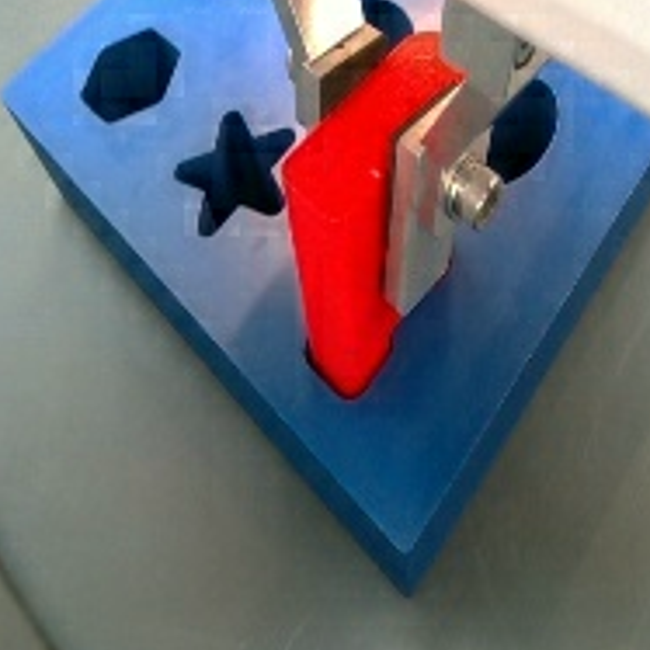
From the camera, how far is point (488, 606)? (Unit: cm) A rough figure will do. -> 18 cm
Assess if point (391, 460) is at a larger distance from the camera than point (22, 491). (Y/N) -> N
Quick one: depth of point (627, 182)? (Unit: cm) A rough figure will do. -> 19 cm
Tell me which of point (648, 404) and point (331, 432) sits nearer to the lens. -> point (331, 432)
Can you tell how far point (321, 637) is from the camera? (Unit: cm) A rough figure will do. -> 18 cm
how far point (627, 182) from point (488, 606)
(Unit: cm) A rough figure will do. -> 12 cm
